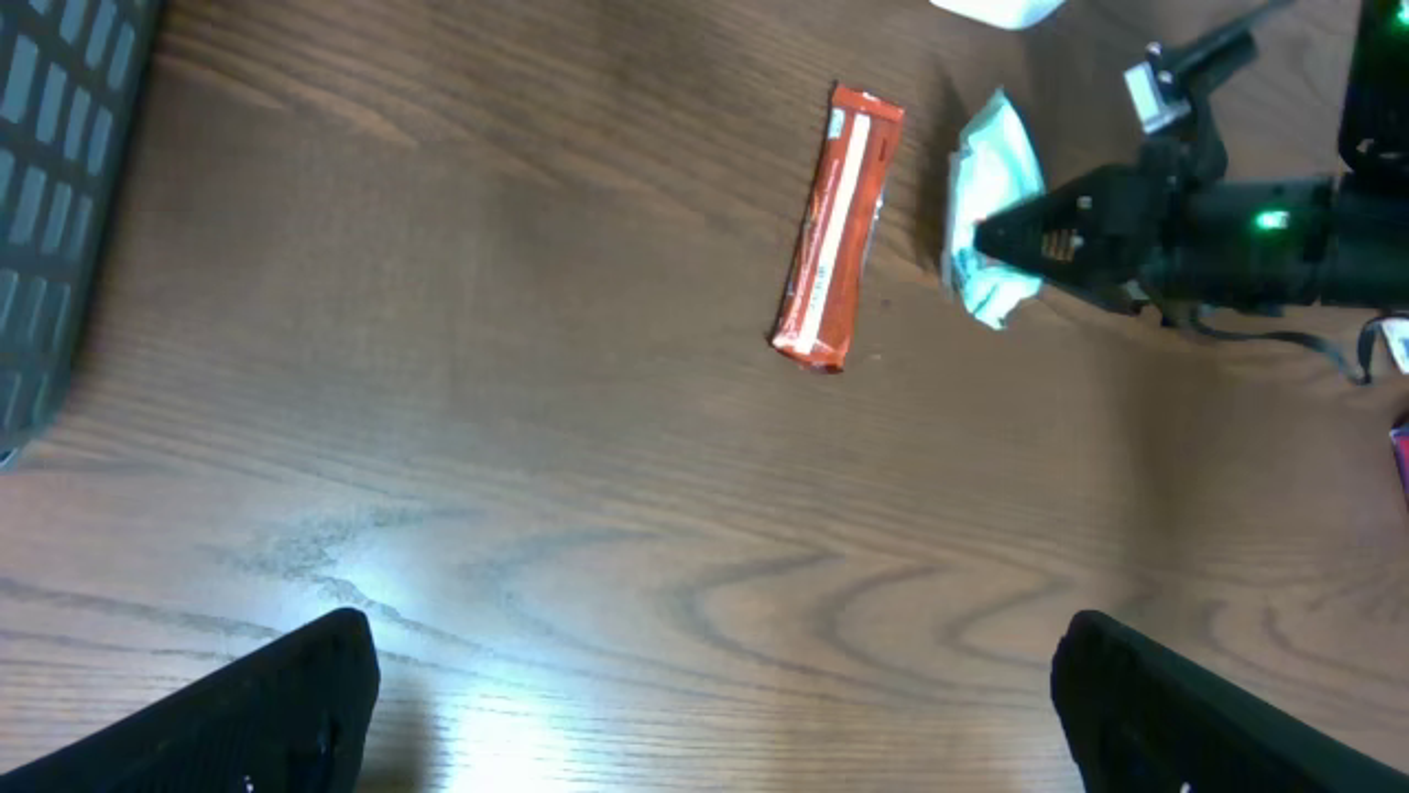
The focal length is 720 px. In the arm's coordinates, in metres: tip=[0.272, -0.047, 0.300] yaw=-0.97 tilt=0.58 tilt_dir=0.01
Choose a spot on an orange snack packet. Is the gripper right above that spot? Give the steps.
Orange snack packet: pixel (815, 329)
Where the gripper would land: (511, 466)
Offset right in the image: about 0.179 m
Offset up in the image: about 0.081 m
Image right, in the arm's axes = (cos(yaw), sin(yaw)) = (cos(-0.97), sin(-0.97)) = (0.565, -0.825)
Image up, in the arm's axes = (-sin(yaw), cos(yaw)) = (0.825, 0.565)
Move = offset right * image right + offset up * image up = 0.179 * (0.565, -0.825) + 0.081 * (0.825, 0.565) = (0.168, -0.102) m
Target = tip + move = (0.272, -0.047) + (0.168, -0.102) = (0.440, -0.149) m
Distance to move = sqrt(0.168^2 + (-0.102)^2) = 0.197 m
Lined up (within 0.02 m)? 0.197 >= 0.02, so no
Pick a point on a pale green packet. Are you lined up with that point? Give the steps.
Pale green packet: pixel (996, 172)
Where the gripper would land: (511, 466)
Offset right in the image: about 0.271 m
Offset up in the image: about 0.173 m
Image right, in the arm's axes = (cos(yaw), sin(yaw)) = (cos(-0.97), sin(-0.97)) = (0.565, -0.825)
Image up, in the arm's axes = (-sin(yaw), cos(yaw)) = (0.825, 0.565)
Move = offset right * image right + offset up * image up = 0.271 * (0.565, -0.825) + 0.173 * (0.825, 0.565) = (0.296, -0.126) m
Target = tip + move = (0.272, -0.047) + (0.296, -0.126) = (0.568, -0.173) m
Distance to move = sqrt(0.296^2 + (-0.126)^2) = 0.322 m
Lined up (within 0.02 m)? 0.322 >= 0.02, so no
